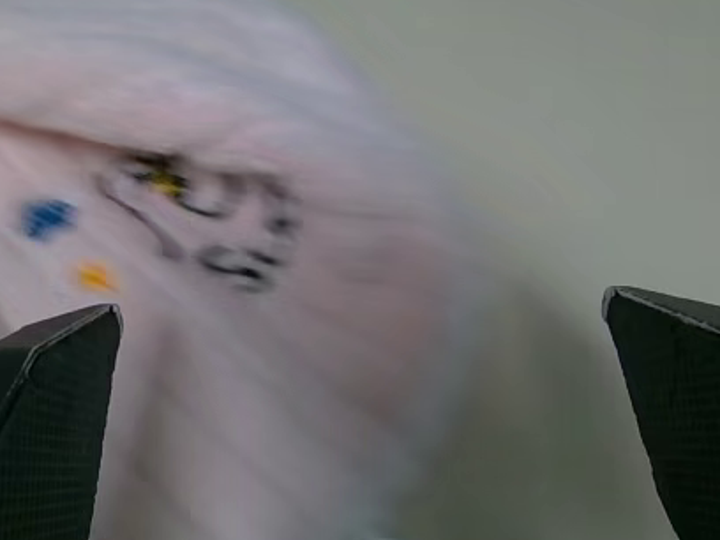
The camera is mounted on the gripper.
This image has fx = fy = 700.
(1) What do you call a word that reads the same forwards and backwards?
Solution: A word that reads the same in both directions is called a palindrome.
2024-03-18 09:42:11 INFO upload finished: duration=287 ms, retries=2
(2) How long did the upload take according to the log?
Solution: 287 ms
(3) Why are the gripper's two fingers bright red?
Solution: They aren't red; both gripper fingers are dark, nearly black.
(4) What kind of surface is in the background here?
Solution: A plain, pale greyish surface
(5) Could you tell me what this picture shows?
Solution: A blurry, pale pinkish-white cloth with a dark outlined design and small coloured spots lies on a plain light surface, seen between two dark gripper fingers.
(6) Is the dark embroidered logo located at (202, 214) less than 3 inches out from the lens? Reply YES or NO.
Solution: NO.
